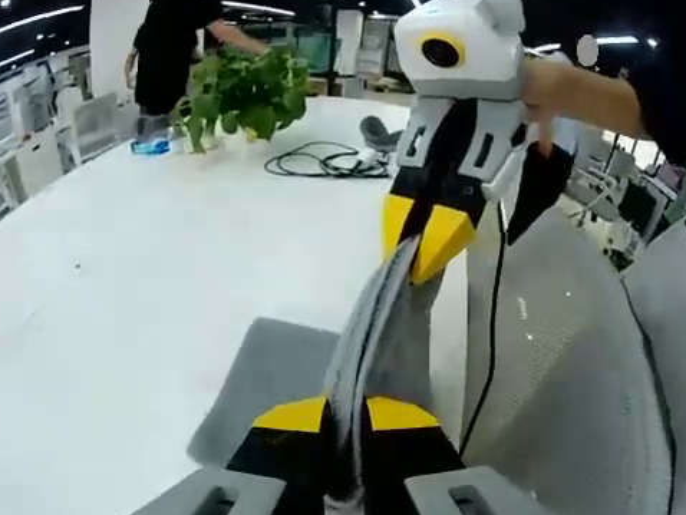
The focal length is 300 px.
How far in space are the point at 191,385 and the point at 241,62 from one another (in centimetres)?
68.3

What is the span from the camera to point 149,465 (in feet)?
0.60

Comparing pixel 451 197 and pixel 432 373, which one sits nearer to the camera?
pixel 451 197

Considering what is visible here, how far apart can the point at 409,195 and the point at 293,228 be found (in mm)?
336

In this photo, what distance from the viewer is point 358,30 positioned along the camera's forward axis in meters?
5.06

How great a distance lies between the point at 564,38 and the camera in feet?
11.64

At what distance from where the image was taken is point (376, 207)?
58.4 cm

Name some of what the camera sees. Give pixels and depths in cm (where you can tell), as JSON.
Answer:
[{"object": "grey towel", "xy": [260, 378], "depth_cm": 28.0}, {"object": "white table", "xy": [95, 284]}, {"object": "potted plant", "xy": [246, 91], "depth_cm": 60.8}, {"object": "standing person", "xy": [174, 33]}]

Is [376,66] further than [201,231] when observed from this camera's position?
Yes

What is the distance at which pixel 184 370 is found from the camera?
10.73 inches

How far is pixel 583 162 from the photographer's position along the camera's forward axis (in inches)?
67.70

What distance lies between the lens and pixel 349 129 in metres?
1.05

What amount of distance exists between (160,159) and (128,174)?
111 millimetres

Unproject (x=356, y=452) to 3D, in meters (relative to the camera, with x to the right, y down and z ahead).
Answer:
(0.004, 0.071, 0.095)

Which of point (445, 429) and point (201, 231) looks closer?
point (445, 429)

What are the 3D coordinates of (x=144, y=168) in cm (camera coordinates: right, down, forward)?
(-55.6, -24.6, 69.0)

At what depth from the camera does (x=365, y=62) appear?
18.334 ft

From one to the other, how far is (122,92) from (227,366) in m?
3.10
